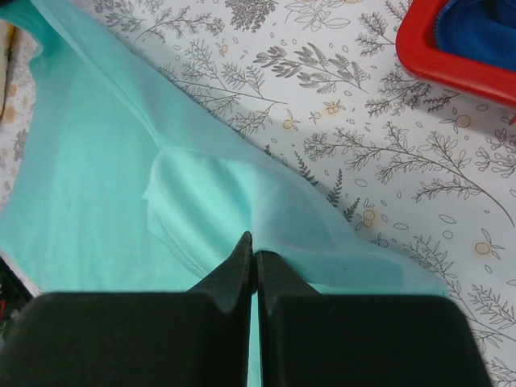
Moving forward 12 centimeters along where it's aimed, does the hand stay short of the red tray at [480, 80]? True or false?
false

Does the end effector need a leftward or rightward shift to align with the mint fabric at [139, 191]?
Looks like left.

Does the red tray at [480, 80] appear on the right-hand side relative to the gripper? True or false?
true

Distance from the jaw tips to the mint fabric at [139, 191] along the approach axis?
Around 16.2 centimeters forward.

